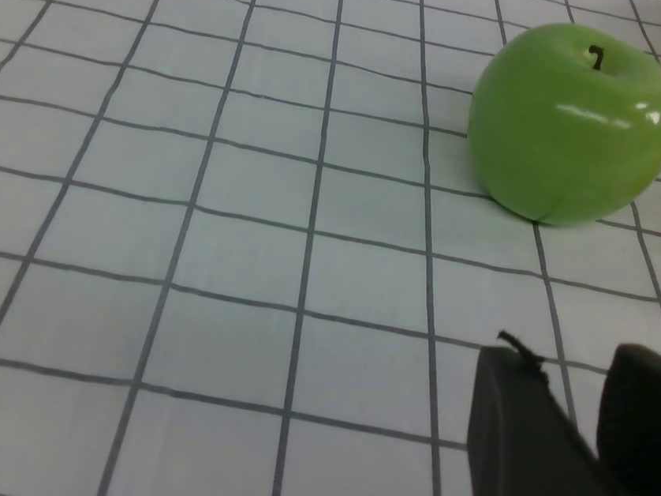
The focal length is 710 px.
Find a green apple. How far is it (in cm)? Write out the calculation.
Position in the image: (575, 111)
Edges: (527, 217), (610, 36)
Span in the image = √((610 - 527)² + (217 - 36)²) = 199 px
Actual span ≈ 7.7 cm
Depth = focal length · actual span / span in the image = 710 · 7.7 / 199 = 27.5 cm
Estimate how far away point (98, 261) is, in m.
0.248
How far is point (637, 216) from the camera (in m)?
0.319
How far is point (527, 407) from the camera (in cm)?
9.6
